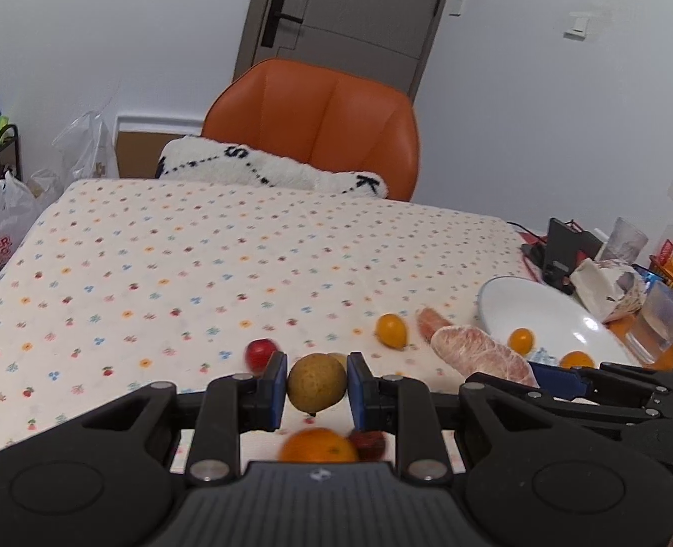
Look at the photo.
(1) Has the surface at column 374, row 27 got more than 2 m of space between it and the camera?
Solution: nope
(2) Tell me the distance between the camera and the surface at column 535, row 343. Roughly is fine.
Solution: 0.3 m
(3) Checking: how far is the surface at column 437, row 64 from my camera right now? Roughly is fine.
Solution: 1.5 m
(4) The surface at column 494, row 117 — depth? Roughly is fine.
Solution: 1.3 m
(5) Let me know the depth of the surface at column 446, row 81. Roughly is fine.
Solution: 1.5 m
